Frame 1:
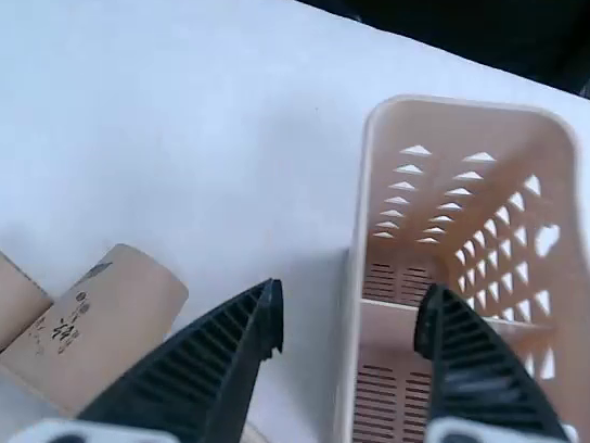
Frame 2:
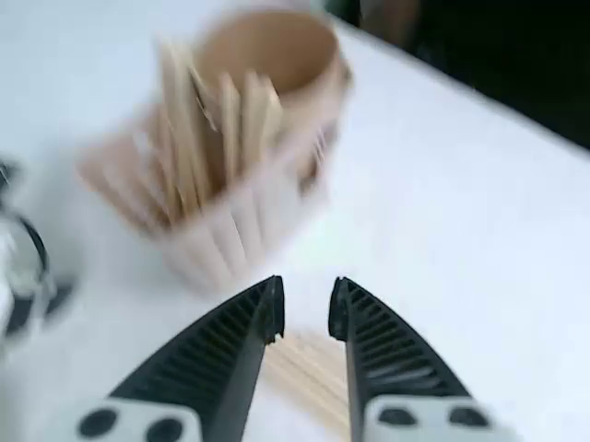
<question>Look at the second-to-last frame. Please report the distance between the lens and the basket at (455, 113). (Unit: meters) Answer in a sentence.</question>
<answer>The basket at (455, 113) has a depth from the camera of 0.186 m.</answer>
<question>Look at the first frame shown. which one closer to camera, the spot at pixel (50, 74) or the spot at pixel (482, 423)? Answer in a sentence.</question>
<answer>Comparing the spot at pixel (50, 74) and the spot at pixel (482, 423), the smaller distance from the camera belongs to the spot at pixel (482, 423).</answer>
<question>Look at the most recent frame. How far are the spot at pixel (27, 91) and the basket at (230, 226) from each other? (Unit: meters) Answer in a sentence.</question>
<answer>The vector from the spot at pixel (27, 91) to the basket at (230, 226) has a length of 0.326 m.</answer>
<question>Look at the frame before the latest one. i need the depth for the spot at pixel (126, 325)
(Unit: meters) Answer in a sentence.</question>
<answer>The spot at pixel (126, 325) lies at roughly 0.262 m from the camera.</answer>
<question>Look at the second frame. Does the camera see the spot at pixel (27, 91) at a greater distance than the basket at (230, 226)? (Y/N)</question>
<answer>Y.</answer>
